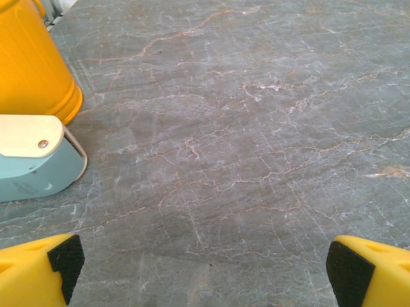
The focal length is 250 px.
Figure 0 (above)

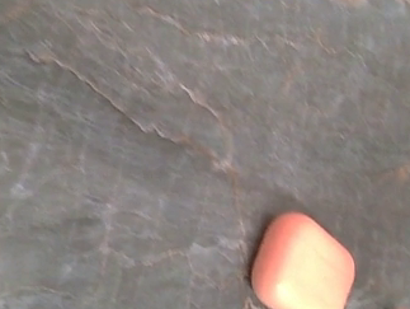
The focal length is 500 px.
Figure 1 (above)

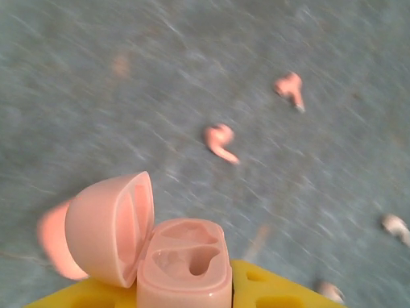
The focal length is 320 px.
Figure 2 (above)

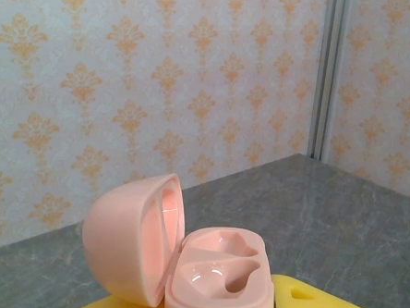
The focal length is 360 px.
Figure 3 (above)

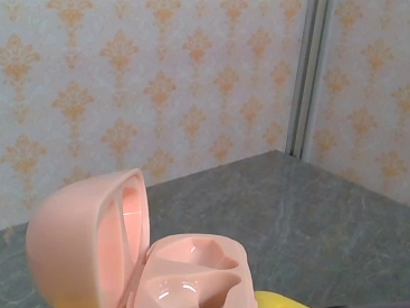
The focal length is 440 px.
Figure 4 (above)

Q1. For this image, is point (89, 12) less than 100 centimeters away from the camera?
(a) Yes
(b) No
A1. a

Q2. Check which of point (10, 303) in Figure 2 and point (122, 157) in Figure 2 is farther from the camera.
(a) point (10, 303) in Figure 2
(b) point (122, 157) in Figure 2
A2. b

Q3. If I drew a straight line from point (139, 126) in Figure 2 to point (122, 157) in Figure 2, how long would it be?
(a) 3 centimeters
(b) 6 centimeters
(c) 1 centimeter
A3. a

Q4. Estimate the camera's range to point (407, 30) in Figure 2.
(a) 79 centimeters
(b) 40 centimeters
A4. b

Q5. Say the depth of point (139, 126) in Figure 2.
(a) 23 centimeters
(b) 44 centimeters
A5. a

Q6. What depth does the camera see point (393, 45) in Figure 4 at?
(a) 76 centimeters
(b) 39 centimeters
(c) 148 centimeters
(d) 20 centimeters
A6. a

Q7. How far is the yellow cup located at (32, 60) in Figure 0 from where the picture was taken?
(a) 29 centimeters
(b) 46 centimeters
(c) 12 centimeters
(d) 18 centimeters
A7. d

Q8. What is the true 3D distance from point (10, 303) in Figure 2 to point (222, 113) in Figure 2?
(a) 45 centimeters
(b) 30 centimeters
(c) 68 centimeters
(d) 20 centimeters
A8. d

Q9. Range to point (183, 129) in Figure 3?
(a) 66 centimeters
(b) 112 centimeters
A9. a

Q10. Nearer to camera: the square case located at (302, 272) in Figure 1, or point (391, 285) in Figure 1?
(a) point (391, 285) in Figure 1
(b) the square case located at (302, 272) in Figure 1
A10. b

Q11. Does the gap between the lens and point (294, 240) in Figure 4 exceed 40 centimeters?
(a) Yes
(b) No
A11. a

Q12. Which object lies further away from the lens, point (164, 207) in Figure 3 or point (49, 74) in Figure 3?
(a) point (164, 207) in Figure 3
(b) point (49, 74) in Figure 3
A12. b

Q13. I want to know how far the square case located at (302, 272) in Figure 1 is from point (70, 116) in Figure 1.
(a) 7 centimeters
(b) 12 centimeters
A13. b

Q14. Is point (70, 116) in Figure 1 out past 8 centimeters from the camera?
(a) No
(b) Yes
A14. b

